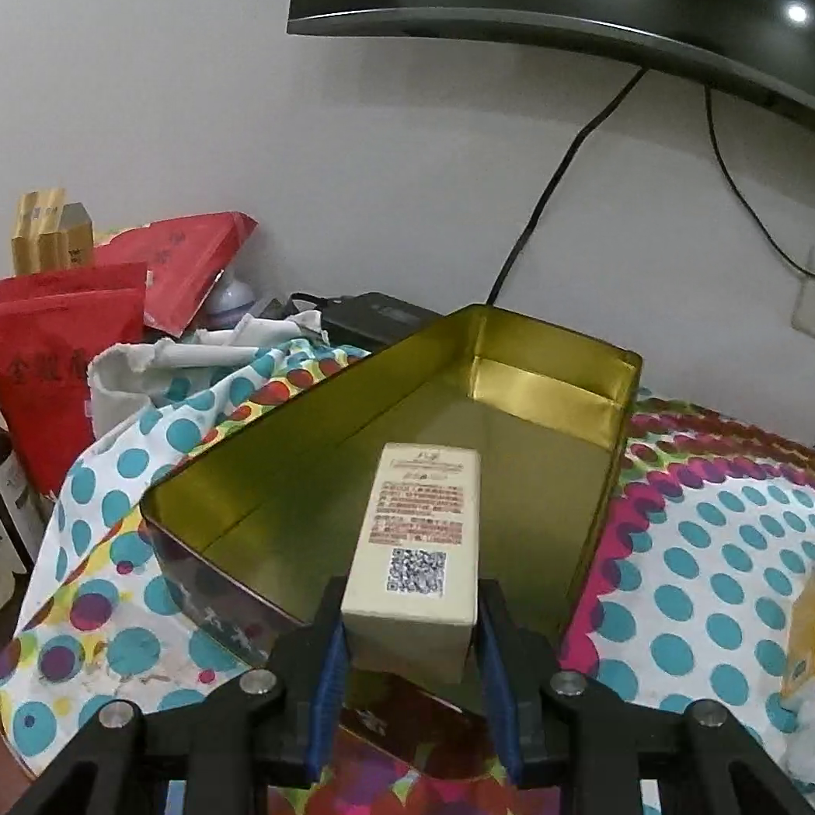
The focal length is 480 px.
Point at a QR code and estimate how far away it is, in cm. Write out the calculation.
Position in the image: (412, 570)
Edges: (388, 569), (444, 573)
Size in the image = sqrt((444 - 388)^2 + (573 - 569)^2) = 56 px
Physical size ≈ 1.3 cm
Distance = focal length * physical size / size in the image = 480 * 1.3 / 56 = 11.1 cm
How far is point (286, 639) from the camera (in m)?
0.094
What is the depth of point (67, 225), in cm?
30.5
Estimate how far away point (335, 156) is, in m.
0.426
